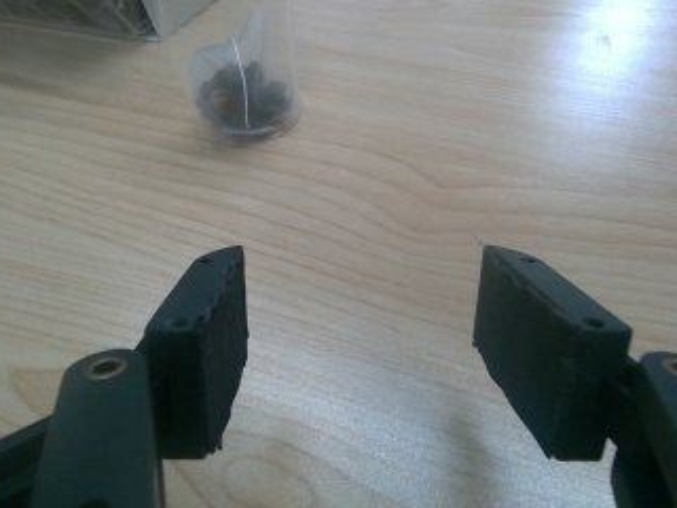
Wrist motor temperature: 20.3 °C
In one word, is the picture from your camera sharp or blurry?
Blurry
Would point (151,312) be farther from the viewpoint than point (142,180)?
no
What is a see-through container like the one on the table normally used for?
It is normally used for holding small items while keeping them visible.
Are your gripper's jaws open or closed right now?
The jaws are open, with a wide gap between them.
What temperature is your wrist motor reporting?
20.3 °C
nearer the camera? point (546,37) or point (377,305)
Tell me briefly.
Point (377,305) is closer to the camera.
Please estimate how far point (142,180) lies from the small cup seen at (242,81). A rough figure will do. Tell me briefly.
Estimated: 6 cm.
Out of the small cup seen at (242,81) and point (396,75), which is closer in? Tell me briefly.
The small cup seen at (242,81), it seems.
